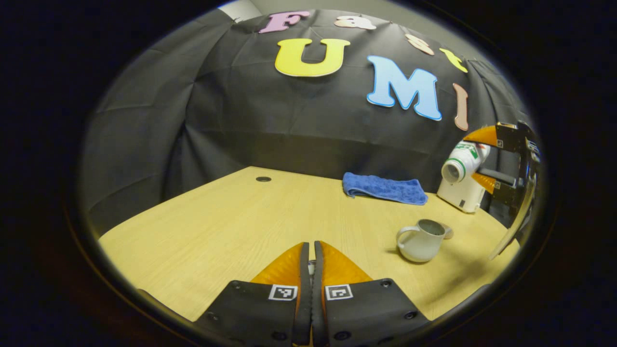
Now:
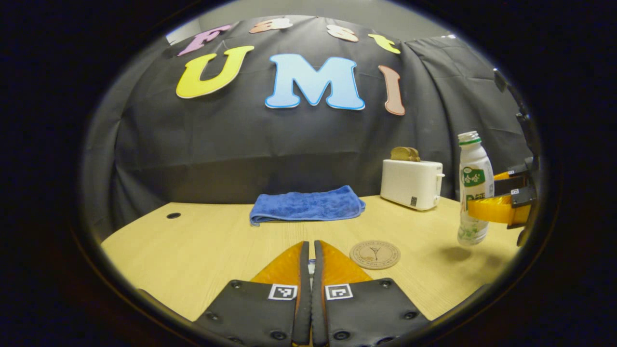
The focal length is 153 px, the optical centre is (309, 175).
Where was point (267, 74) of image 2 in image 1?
[364, 71]
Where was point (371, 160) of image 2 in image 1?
[436, 163]
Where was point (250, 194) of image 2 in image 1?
[336, 171]
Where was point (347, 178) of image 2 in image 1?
[416, 173]
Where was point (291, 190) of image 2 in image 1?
[372, 174]
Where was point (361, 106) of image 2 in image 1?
[439, 117]
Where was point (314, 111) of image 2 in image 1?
[404, 113]
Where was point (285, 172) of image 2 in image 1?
[373, 158]
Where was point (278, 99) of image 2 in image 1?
[377, 96]
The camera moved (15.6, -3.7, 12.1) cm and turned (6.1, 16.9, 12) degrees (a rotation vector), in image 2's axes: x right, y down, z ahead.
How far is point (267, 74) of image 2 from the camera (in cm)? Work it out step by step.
In image 1: (364, 71)
Lens distortion: too large to triangulate
Depth by eye ~ 47.4 cm
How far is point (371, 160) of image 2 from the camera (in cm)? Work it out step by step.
In image 1: (436, 163)
Lens distortion: too large to triangulate
Depth by eye ~ 58.0 cm
